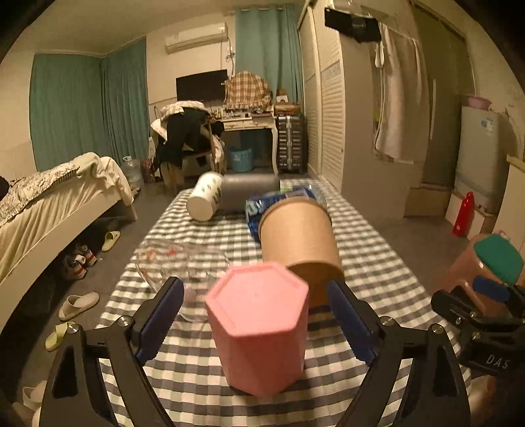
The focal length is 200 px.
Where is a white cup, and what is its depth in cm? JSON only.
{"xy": [205, 197], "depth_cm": 33.4}
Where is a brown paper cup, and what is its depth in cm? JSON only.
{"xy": [300, 243], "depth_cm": 16.6}
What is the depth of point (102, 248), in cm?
115.1
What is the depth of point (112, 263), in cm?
103.7
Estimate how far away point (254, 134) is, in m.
2.39
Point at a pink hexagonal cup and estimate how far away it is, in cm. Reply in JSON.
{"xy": [259, 328], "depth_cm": 7.8}
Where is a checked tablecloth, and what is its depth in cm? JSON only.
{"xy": [203, 371], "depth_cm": 13.2}
